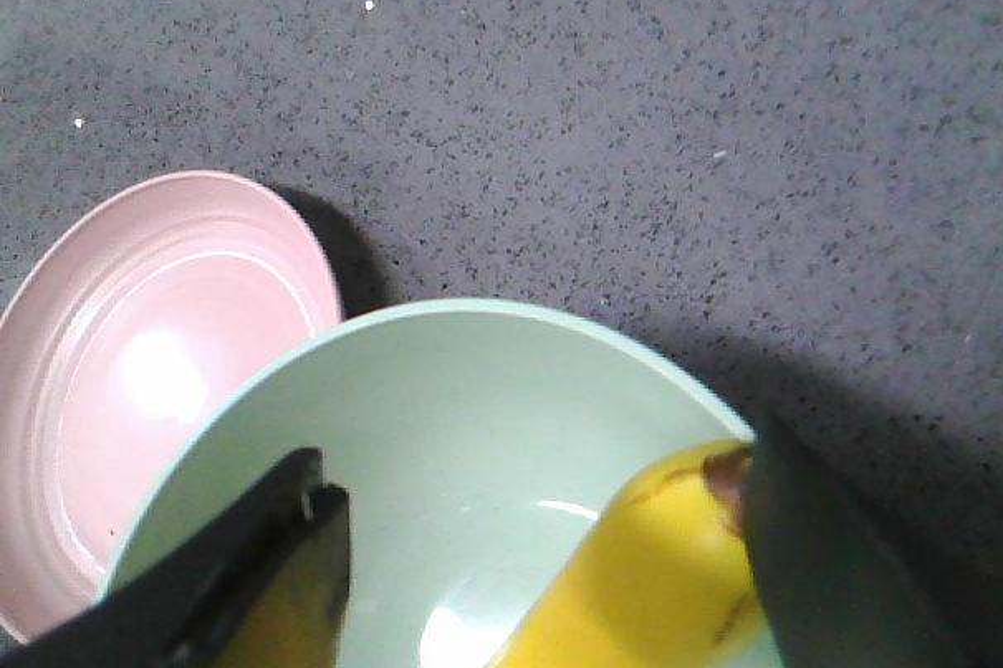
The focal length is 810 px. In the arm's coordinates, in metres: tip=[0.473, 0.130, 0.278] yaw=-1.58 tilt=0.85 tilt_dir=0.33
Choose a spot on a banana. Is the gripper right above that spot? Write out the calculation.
Banana: at (664, 581)
Going straight down, the gripper lands at: (622, 535)
Error right in the picture ≈ 0.007 m
Error up in the picture ≈ -0.008 m
Picture right, in the arm's axes = (cos(yaw), sin(yaw)) = (cos(-1.58), sin(-1.58)) = (-0.009, -1.000)
Picture up, in the arm's axes = (-sin(yaw), cos(yaw)) = (1.000, -0.009)
Move = error right × picture right + error up × picture up = 0.007 × (-0.009, -1.000) + (-0.008) × (1.000, -0.009) = (-0.008, -0.007) m
New position = tip + move = (0.473, 0.130) + (-0.008, -0.007) = (0.465, 0.123) m
Length of the move = √((-0.008)² + (-0.007)²) = 0.011 m
Lined up (within 0.02 m)? 0.011 < 0.02, so yes
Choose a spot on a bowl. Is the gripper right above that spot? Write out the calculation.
Bowl: at (446, 397)
Going straight down, the gripper lands at: (622, 535)
Error right in the picture ≈ -0.062 m
Error up in the picture ≈ 0.045 m
Picture right, in the arm's axes = (cos(yaw), sin(yaw)) = (cos(-1.58), sin(-1.58)) = (-0.009, -1.000)
Picture up, in the arm's axes = (-sin(yaw), cos(yaw)) = (1.000, -0.009)
Move = error right × picture right + error up × picture up = -0.062 × (-0.009, -1.000) + 0.045 × (1.000, -0.009) = (0.046, 0.062) m
New position = tip + move = (0.473, 0.130) + (0.046, 0.062) = (0.519, 0.192) m
Length of the move = √(0.046² + 0.062²) = 0.077 m
Lined up (within 0.02 m)? 0.077 ≥ 0.02, so no
